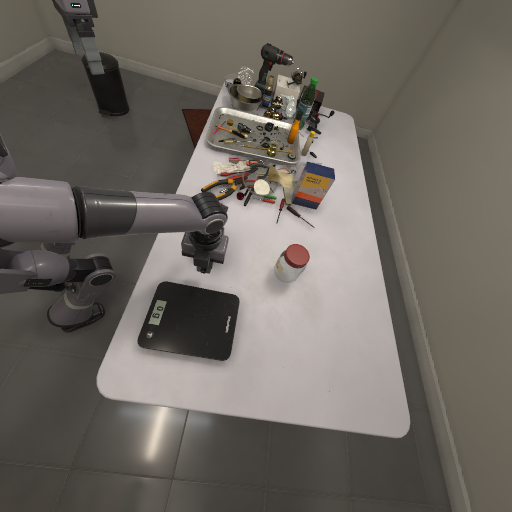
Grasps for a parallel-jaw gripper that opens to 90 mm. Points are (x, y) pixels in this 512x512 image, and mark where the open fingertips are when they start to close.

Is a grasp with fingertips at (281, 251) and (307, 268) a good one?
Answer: Yes

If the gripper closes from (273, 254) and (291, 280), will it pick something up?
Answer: No

